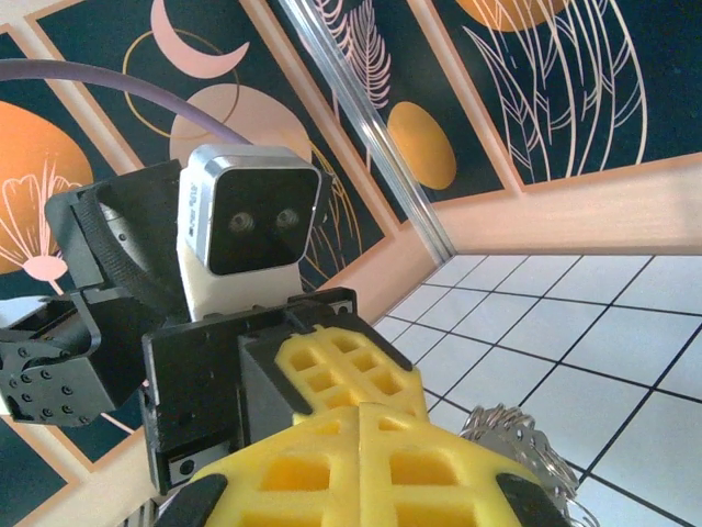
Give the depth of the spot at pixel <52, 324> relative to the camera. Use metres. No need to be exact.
0.26
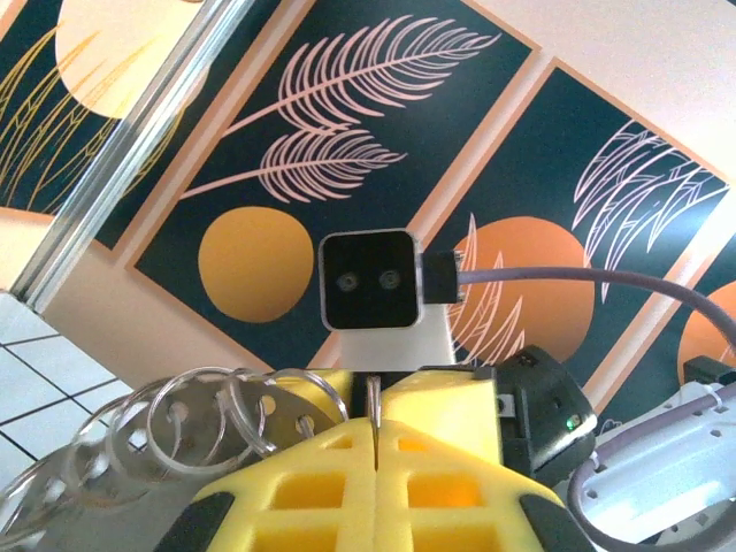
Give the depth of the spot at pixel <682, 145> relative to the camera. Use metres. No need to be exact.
0.65
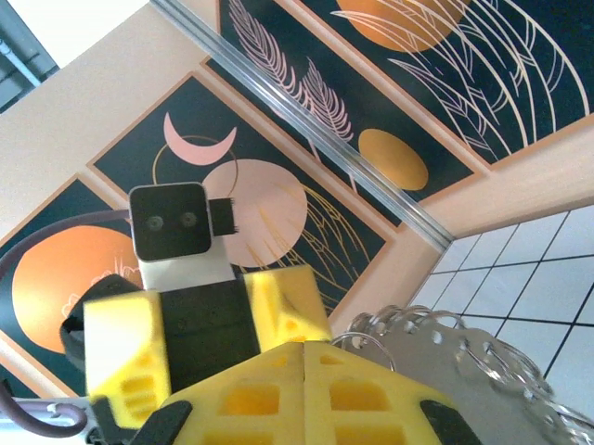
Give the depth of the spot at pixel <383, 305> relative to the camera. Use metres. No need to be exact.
0.84
